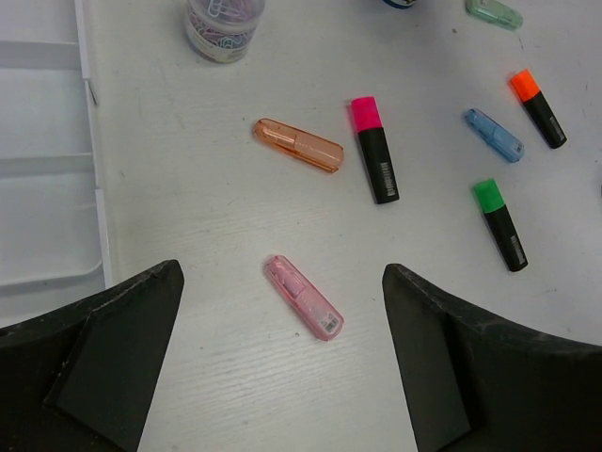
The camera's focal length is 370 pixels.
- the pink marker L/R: right
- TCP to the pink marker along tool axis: 0.071 m
